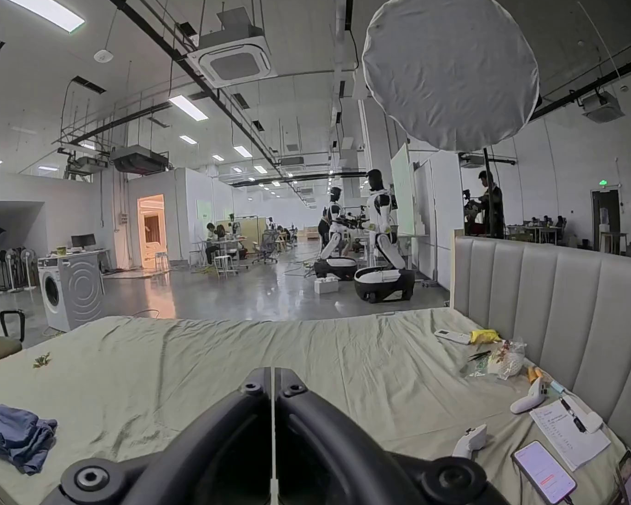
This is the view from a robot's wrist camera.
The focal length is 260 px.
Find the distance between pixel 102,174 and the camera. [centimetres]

Pixel 102,174 sits about 617.8cm away.

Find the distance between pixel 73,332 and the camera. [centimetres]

Pixel 73,332 sits about 90.2cm away.

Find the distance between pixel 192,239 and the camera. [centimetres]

Pixel 192,239 sits about 702.1cm away.

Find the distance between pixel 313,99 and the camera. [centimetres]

Pixel 313,99 sits about 732.6cm away.

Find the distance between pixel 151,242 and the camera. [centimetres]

Pixel 151,242 sits about 711.2cm away.

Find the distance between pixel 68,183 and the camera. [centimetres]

Pixel 68,183 sits about 513.4cm away.

